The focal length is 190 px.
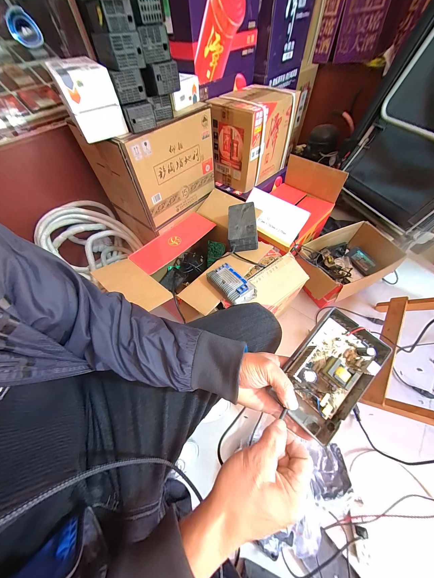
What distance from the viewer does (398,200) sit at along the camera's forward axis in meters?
0.83

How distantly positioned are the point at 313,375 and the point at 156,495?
0.29 m

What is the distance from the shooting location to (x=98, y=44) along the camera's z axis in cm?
46.3

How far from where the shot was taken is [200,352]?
291mm

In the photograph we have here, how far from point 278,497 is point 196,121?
0.90 metres

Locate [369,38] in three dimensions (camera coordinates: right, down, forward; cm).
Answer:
(74.0, -122.3, 92.8)

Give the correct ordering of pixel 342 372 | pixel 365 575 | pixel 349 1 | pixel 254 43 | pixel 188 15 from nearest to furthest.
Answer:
pixel 342 372 < pixel 365 575 < pixel 188 15 < pixel 254 43 < pixel 349 1

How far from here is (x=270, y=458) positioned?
0.21m

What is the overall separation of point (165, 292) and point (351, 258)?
0.91 m

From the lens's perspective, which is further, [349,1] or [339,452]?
[349,1]

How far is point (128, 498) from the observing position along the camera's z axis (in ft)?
0.86

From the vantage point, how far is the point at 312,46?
114.3cm

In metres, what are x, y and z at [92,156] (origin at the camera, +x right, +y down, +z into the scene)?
(-0.443, -0.475, 0.683)

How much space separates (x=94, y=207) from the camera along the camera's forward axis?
3.033ft

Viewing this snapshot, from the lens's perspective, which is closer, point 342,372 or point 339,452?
point 342,372

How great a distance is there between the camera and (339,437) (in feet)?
2.13

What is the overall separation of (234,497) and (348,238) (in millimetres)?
1111

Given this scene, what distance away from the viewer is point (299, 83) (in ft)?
3.41

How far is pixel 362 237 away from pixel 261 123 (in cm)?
70.7

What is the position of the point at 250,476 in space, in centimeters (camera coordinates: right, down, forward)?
(3.4, 19.4, 20.1)

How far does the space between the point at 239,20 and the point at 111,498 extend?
1.20 m

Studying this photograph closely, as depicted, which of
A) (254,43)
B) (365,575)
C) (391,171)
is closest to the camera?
(365,575)
